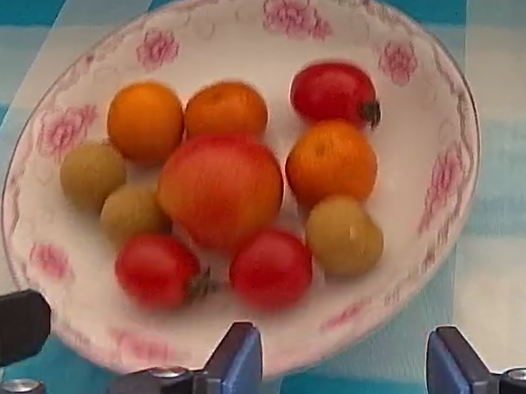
For a loop over y counting down from height-1 in top-left-origin pixel coordinates, which is reached first, the larger orange-red fruit seen at (222, 187) or the red cherry tomato seen at (327, 89)?
Answer: the larger orange-red fruit
Someone meant to say 'the right one' of the larger orange-red fruit seen at (222, 187) and the yellow-green fruit seen at (347, 244), as the camera sees them, but said 'the left one' by mistake. Which did they intend, the yellow-green fruit seen at (347, 244) or the larger orange-red fruit seen at (222, 187)?
Answer: the yellow-green fruit
In a mirror-image copy of this photo, is the larger orange-red fruit seen at (222, 187) to the right or left of the yellow-green fruit seen at (347, 244)?
Answer: right
